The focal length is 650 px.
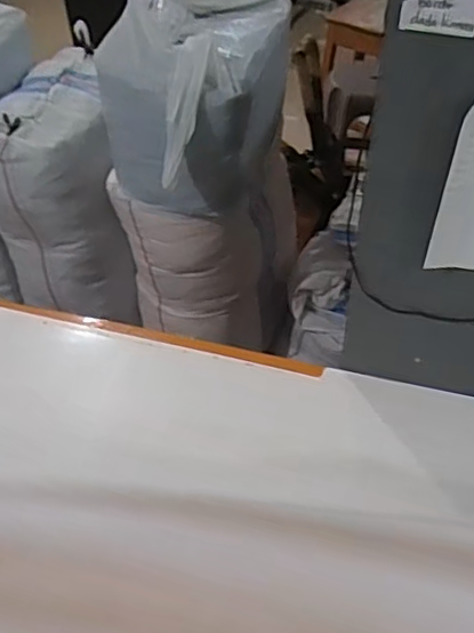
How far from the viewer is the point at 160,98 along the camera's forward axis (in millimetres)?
1215

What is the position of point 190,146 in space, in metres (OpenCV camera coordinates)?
(-0.091, -0.327, 1.268)

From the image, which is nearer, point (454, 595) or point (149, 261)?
point (454, 595)

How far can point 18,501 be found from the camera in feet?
3.032

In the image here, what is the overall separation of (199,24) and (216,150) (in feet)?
1.004

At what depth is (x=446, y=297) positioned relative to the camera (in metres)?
0.738

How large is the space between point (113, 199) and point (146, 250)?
14.3 centimetres

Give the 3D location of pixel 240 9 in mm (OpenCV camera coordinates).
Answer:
(7, -654, 1410)

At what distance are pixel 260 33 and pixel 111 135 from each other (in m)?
0.372

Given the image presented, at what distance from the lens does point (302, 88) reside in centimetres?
183.7

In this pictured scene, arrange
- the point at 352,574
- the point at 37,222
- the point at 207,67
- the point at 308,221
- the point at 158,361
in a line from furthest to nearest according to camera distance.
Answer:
the point at 308,221, the point at 37,222, the point at 207,67, the point at 158,361, the point at 352,574

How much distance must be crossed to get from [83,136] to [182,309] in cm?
46.3

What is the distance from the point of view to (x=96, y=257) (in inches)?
62.54

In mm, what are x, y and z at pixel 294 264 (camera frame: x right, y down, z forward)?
(156, -142, 1799)

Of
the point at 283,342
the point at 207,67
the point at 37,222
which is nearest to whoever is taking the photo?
the point at 207,67

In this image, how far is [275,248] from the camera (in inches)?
68.67

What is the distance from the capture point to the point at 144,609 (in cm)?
75.2

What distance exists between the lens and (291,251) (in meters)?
1.795

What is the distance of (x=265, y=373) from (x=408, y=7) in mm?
497

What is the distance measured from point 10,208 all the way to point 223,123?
565 millimetres

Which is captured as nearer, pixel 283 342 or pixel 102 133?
pixel 102 133

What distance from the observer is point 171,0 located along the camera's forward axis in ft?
4.467
